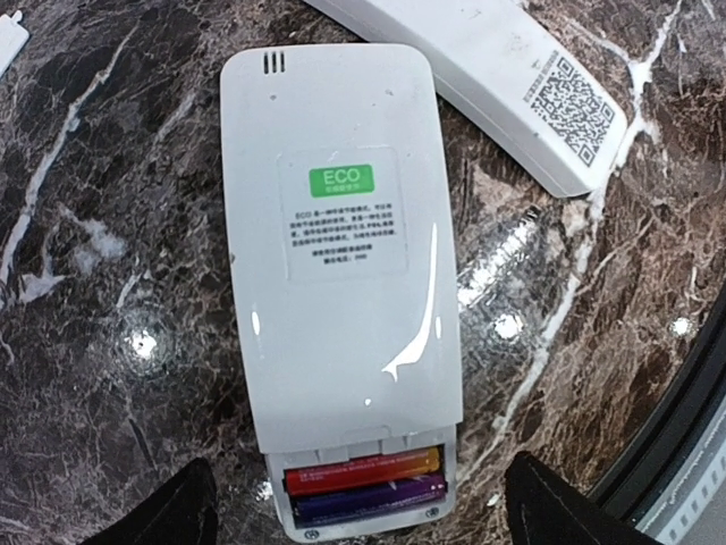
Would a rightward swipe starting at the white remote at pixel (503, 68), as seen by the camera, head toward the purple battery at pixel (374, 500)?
no
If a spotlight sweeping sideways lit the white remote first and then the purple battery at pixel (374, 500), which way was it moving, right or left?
left
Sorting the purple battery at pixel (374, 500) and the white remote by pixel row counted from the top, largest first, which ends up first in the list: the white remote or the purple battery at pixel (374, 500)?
the purple battery
